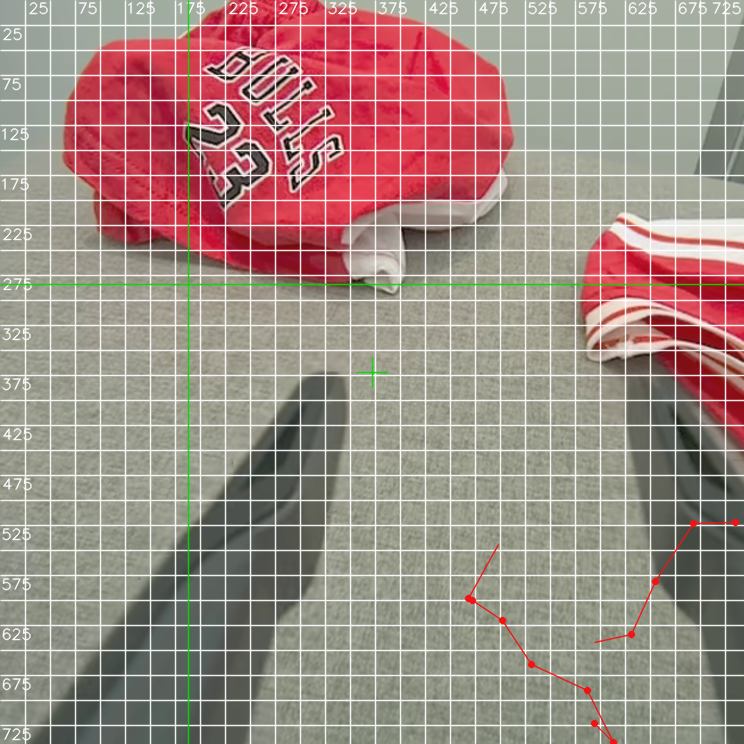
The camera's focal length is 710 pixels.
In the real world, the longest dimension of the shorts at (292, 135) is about eighteen centimetres.
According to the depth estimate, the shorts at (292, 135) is twenty-seven centimetres from the camera.
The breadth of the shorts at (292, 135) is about twelve centimetres.
